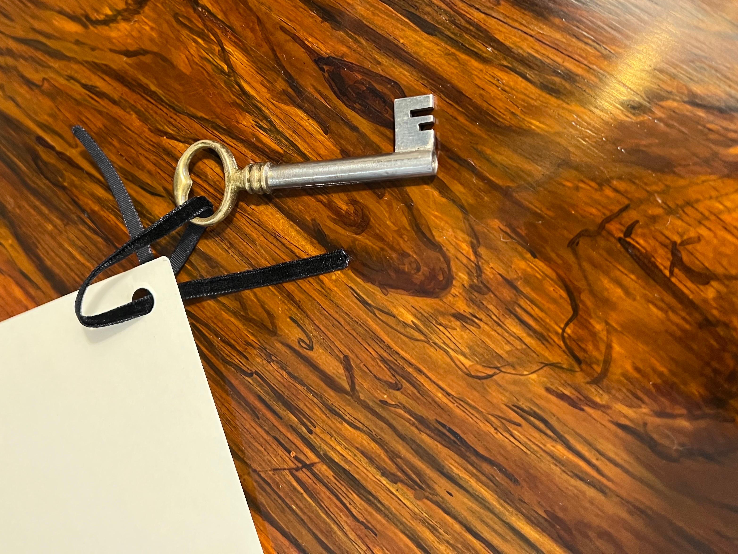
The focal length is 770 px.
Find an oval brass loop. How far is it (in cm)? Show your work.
Position in the image: (188, 181)
Opposite edges: (197, 142), (219, 221)
Span in pixels = sqrt((219 - 197)**2 + (221 - 142)**2) = 82 px
Real span ~ 1.8 cm
Distance = focal length * real span / span in pixels = 770 * 1.8 / 82 = 16.9 cm
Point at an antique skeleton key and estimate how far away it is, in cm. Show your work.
Position in the image: (324, 171)
Opposite edges: (173, 192), (432, 140)
Span in pixels = sqrt((432 - 173)**2 + (192 - 140)**2) = 264 px
Real span ~ 5.5 cm
Distance = focal length * real span / span in pixels = 770 * 5.5 / 264 = 16.0 cm
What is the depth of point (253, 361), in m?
0.167
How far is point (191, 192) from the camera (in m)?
0.171
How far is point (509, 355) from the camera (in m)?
0.156
